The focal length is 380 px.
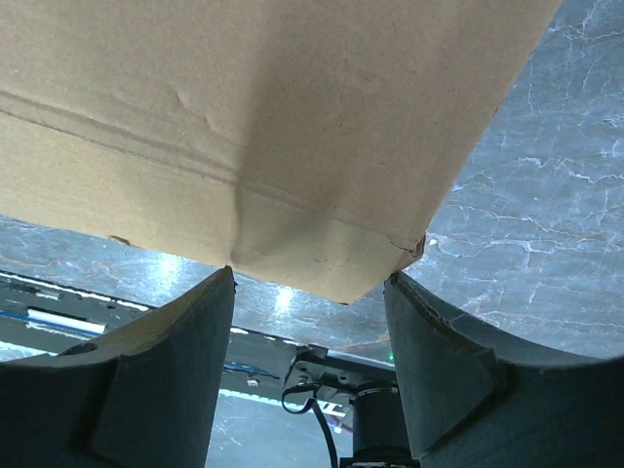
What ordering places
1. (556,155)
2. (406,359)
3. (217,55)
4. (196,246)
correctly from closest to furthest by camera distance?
(217,55) < (406,359) < (196,246) < (556,155)

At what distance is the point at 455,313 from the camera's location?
9.8cm

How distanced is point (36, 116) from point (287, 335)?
0.898 ft

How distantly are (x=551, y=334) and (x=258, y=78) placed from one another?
0.331 metres

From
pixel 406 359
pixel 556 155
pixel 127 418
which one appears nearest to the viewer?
pixel 127 418

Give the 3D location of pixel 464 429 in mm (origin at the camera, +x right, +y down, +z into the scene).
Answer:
(29, 37, 72)

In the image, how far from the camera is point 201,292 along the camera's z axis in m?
0.116

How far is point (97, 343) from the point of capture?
0.079m

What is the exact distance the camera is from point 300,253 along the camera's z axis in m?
0.145

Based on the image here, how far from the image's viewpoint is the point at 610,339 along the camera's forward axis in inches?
12.38

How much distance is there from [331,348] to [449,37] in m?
0.308

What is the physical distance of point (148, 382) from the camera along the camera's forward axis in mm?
72

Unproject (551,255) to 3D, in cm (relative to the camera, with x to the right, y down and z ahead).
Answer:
(16.5, 1.4, 26.0)

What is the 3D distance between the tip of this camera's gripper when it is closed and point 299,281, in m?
0.009

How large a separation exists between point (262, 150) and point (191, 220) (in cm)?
4.4

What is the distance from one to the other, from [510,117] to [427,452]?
0.570ft

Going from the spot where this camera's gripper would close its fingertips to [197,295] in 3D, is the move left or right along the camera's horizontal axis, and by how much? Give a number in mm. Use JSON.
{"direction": "left", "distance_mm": 32}

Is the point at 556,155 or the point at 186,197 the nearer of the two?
the point at 186,197

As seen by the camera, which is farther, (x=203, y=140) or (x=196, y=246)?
(x=196, y=246)

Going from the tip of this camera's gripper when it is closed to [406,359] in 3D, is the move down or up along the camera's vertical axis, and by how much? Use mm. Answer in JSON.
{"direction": "down", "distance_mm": 20}

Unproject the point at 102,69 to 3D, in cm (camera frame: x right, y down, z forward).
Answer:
(-5.5, -4.3, 9.9)

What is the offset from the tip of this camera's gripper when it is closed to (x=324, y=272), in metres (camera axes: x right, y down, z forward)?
(0.007, -0.002, 0.003)

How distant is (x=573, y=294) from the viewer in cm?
28.3

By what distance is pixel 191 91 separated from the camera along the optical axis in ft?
0.330

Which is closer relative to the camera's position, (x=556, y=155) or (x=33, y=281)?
(x=556, y=155)

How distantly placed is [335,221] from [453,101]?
52 millimetres

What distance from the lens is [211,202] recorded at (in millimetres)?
129
